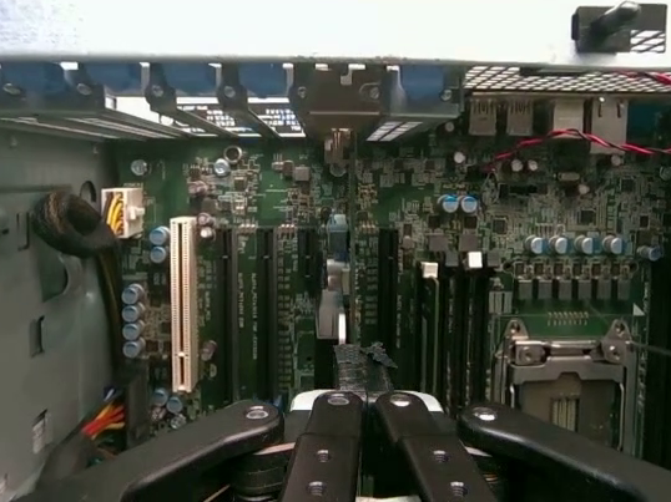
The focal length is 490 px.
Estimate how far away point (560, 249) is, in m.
0.246
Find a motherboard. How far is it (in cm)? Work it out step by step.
Location: (478, 249)
Opposite edges: (122, 253), (650, 276)
Size in the image = √((650 - 122)² + (276 - 253)²) = 529 px
Actual size ≈ 27.4 cm
Depth = focal length · actual size / size in the image = 490 · 27.4 / 529 = 25.4 cm
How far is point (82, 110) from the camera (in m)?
0.139
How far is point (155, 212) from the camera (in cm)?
24.7
